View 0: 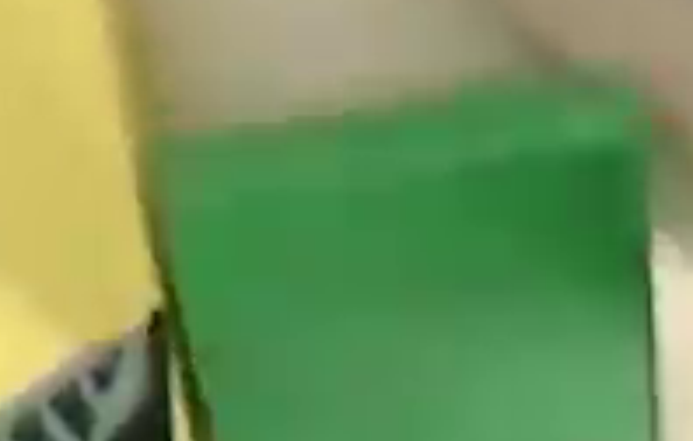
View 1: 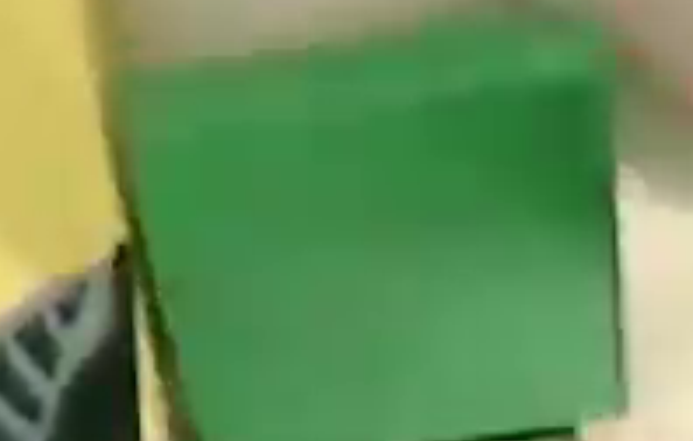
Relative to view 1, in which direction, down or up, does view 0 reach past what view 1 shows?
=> Up.
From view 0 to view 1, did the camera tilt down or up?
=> Down.
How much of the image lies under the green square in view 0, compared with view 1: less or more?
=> Less.
